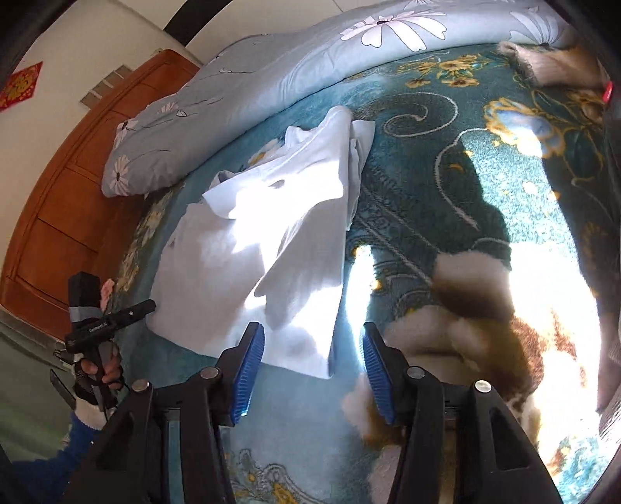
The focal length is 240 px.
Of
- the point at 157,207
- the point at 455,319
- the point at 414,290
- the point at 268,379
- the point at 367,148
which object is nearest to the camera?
the point at 455,319

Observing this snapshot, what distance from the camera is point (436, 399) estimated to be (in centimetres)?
6.0

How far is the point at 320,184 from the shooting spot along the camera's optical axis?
7.28 inches

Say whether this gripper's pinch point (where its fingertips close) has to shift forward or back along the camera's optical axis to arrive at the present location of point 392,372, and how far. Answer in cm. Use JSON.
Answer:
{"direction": "back", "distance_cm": 5.1}

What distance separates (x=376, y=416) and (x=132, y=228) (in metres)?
1.150

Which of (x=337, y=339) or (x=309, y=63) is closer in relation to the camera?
(x=337, y=339)

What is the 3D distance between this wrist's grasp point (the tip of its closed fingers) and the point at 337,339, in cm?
1.8

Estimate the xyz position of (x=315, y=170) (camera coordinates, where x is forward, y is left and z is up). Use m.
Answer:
(0.192, -0.005, 0.082)

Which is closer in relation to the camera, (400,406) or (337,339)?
(400,406)

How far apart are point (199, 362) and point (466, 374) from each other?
22.4 centimetres

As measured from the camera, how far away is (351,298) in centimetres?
14.3

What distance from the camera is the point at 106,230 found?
75.0cm

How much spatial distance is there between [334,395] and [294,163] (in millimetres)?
197

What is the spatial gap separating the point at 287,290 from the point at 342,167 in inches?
4.06

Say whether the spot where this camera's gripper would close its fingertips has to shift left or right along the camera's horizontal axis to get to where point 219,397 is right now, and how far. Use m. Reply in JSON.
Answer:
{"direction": "left", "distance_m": 0.032}

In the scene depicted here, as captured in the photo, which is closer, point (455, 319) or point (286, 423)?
point (455, 319)

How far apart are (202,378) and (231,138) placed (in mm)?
515

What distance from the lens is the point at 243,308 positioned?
0.612ft

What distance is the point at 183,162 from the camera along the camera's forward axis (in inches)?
21.18

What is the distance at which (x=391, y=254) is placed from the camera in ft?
0.460

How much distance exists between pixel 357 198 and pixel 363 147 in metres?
0.056

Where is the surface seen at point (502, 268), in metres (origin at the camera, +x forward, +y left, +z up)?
(0.094, -0.101, -0.001)

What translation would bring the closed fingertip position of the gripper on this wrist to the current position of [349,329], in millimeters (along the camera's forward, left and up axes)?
(5, -22, 0)

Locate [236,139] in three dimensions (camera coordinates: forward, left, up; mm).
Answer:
(460, 164, 284)

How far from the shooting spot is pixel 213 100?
63.5 cm

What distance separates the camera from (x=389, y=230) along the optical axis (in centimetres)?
14.8

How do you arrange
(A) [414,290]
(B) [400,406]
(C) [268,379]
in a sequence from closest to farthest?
1. (B) [400,406]
2. (A) [414,290]
3. (C) [268,379]
